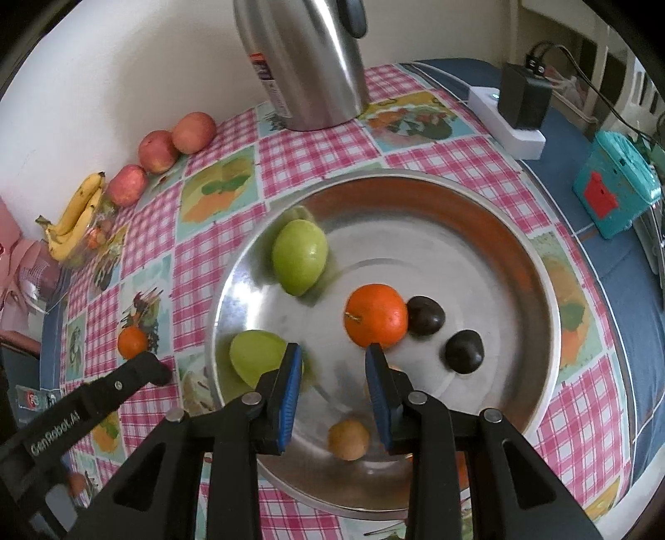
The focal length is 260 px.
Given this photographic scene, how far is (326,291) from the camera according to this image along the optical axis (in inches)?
7.44

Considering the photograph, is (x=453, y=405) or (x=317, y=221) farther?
(x=317, y=221)

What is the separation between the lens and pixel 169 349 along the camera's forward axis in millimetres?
207

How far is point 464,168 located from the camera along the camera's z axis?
0.198 meters

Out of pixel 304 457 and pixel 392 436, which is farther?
pixel 304 457

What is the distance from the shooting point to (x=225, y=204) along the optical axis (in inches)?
9.88

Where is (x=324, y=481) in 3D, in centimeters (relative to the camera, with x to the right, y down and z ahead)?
(-0.4, 12.1, 12.3)

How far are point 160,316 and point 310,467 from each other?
0.208 m

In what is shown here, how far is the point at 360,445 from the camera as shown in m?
0.127

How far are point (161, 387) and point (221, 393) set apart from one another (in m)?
0.109

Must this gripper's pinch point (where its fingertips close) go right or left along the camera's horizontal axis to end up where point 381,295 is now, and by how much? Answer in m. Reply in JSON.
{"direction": "right", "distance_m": 0.027}

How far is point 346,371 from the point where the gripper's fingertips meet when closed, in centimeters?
4.3

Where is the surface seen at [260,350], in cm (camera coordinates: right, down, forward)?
(-4.3, 4.0, 14.8)

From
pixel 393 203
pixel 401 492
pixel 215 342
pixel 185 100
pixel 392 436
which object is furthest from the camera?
pixel 185 100

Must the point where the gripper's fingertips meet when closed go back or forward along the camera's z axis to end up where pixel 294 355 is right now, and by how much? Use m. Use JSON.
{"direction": "back", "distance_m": 0.021}

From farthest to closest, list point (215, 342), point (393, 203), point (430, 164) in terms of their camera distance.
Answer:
point (430, 164), point (393, 203), point (215, 342)

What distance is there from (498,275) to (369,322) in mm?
100

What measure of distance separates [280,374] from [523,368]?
145 millimetres

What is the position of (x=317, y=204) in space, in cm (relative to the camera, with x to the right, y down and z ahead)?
(-1.1, -6.2, 18.9)

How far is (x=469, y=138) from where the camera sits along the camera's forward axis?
209 millimetres

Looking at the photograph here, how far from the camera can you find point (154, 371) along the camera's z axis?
0.131 m

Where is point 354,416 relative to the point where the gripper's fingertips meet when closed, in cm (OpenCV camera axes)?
(1.4, 5.0, 2.3)

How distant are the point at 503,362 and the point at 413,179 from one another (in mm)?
143

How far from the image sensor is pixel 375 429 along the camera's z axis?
146 millimetres

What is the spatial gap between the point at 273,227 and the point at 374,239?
7.7cm

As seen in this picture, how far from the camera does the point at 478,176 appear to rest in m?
0.191

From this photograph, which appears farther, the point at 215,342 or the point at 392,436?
the point at 215,342
